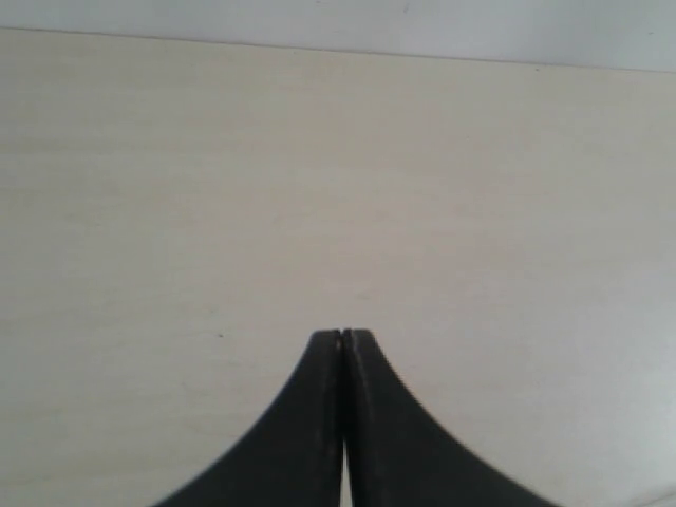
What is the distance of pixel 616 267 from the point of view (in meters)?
0.39

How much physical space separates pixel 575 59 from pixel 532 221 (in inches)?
7.98

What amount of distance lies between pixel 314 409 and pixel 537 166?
385 millimetres

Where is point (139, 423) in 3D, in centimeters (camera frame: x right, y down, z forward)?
(-9.4, 9.2, 25.1)

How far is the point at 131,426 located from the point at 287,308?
9.8 cm

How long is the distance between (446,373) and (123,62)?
11.65 inches

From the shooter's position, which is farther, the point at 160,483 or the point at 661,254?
the point at 661,254

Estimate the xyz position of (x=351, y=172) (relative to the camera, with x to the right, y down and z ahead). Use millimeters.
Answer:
(11, -40, 366)

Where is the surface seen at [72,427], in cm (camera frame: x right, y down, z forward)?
(-12.2, 9.1, 24.3)

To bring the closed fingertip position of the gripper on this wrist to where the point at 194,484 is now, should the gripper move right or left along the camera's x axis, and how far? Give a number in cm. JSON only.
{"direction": "left", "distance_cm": 1.9}

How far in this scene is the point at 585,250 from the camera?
38.7 centimetres

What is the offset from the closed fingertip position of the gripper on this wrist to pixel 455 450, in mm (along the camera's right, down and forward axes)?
(15, -2, -49)

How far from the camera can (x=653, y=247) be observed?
0.41 meters

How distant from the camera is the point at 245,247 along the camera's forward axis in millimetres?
314

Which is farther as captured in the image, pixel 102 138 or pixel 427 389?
pixel 102 138

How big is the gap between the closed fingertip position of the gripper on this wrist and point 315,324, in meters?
0.18

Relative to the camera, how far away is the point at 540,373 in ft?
1.06

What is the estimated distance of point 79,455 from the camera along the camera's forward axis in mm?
238

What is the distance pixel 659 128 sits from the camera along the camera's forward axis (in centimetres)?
49.4

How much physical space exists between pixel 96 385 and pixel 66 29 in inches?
9.70

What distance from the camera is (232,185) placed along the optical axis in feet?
1.10

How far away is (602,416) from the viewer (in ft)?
1.05

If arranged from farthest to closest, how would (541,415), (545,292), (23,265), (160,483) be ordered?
(545,292) > (541,415) > (23,265) > (160,483)

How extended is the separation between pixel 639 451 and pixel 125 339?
0.30 m

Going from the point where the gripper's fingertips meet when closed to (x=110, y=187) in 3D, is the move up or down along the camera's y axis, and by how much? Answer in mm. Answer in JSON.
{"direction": "up", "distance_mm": 57}

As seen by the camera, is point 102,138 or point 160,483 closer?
point 160,483

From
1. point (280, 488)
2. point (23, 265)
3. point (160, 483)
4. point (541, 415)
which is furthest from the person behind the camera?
point (541, 415)
